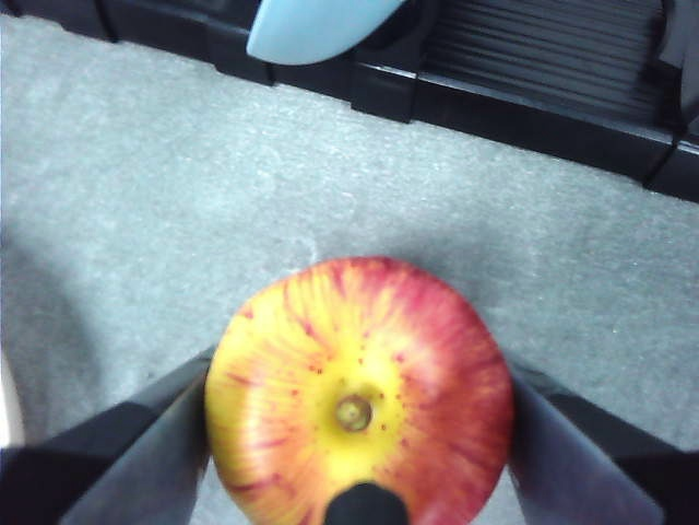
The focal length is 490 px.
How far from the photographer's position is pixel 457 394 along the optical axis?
0.10 m

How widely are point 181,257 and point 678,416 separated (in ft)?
0.56

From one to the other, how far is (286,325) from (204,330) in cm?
8.0

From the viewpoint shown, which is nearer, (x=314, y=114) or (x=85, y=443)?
(x=85, y=443)

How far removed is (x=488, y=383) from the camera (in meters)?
0.10

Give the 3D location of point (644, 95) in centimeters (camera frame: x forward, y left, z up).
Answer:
(18.1, -10.5, 6.0)

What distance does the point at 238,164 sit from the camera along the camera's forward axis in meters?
0.19

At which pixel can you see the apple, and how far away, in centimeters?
[360,383], 9.6 centimeters

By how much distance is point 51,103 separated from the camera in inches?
7.75

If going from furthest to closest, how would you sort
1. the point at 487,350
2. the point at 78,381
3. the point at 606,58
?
the point at 606,58, the point at 78,381, the point at 487,350

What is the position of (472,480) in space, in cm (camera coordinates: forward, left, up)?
(9.4, -2.2, -4.2)

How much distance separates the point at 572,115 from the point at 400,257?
7.4cm

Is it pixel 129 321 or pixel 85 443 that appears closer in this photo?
pixel 85 443

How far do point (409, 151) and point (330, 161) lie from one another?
0.098 feet

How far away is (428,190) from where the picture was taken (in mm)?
180

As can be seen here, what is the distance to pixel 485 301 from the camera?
16.7 cm

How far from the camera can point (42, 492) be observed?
62mm

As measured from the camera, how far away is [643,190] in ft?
0.58
